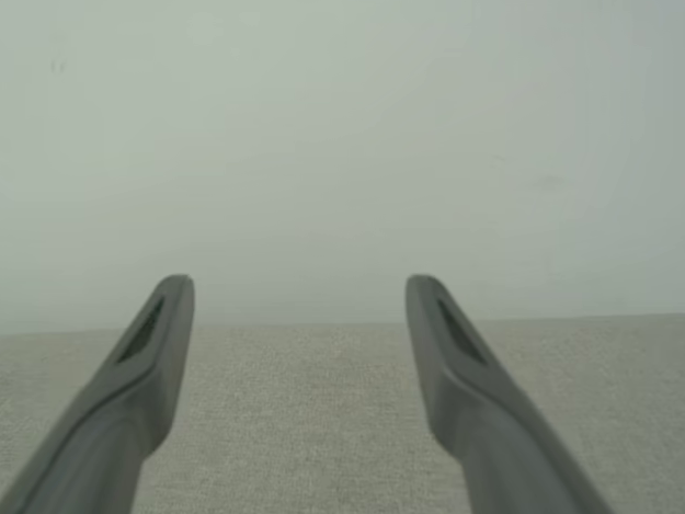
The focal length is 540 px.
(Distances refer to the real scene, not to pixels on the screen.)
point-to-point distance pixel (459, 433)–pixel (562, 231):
0.60 meters.
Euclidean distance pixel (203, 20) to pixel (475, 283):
0.43 meters.
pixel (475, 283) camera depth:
0.67 meters.
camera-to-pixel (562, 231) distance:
0.63 meters.
